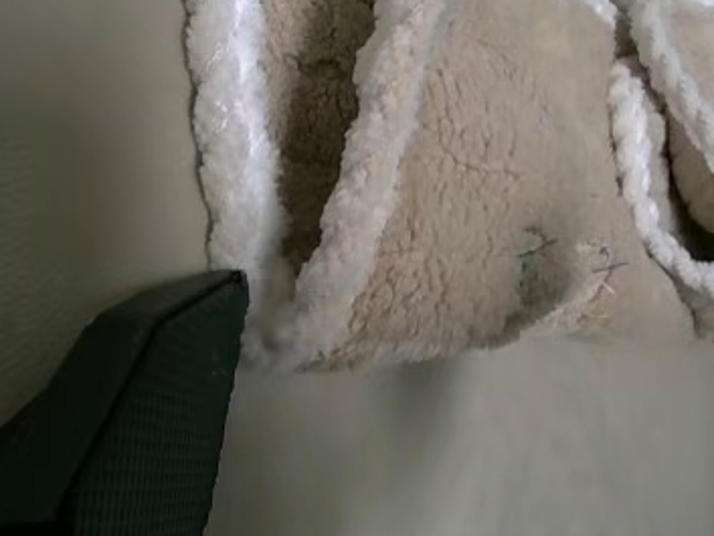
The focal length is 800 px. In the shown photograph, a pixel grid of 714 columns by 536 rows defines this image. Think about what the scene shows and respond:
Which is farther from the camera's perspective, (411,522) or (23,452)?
(411,522)

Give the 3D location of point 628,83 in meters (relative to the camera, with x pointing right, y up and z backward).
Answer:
(0.067, 0.046, -0.191)

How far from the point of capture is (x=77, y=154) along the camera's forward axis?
0.290 feet

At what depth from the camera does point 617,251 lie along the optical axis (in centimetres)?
16.7

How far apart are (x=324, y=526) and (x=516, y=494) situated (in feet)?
0.20

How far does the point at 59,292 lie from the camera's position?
0.279 feet

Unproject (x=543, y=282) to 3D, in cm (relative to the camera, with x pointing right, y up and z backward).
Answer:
(3.3, -0.2, -13.9)

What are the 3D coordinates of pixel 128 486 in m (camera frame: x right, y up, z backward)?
(-0.019, -0.018, -0.068)

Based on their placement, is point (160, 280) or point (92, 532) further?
point (160, 280)

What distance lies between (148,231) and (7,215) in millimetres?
16

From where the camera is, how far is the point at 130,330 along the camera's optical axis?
7.4 centimetres

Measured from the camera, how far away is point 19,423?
0.217 ft

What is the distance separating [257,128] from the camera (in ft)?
0.33

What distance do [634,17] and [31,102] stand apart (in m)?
0.16

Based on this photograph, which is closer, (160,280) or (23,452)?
(23,452)

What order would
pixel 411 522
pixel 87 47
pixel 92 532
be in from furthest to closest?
pixel 411 522 → pixel 87 47 → pixel 92 532

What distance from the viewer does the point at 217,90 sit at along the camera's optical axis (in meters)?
0.10

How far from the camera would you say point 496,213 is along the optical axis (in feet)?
0.42

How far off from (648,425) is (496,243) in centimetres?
13.2

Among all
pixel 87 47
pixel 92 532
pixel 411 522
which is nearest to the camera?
pixel 92 532

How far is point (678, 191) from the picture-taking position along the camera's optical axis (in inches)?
8.00

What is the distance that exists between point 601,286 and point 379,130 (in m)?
0.08

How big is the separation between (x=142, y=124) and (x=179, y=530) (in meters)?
0.05
